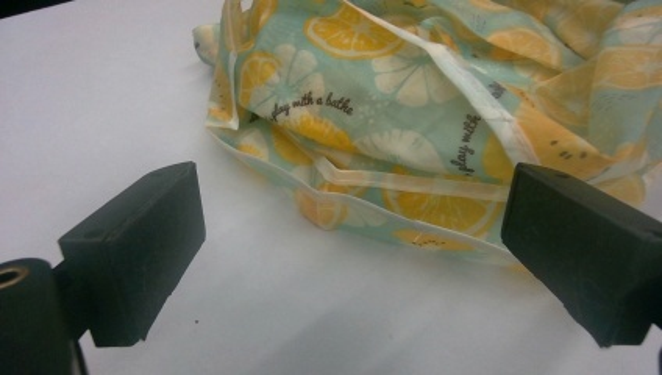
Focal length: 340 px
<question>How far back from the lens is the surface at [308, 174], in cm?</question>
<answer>The depth is 16.7cm.</answer>
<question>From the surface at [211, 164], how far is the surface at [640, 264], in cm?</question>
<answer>Best guess: 17.6cm.</answer>
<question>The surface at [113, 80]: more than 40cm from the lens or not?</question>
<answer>no</answer>
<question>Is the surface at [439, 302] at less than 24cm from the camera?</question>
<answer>yes</answer>
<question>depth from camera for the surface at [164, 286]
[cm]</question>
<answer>7.5cm, roughly.</answer>
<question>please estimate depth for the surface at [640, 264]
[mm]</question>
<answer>It's roughly 61mm from the lens.</answer>
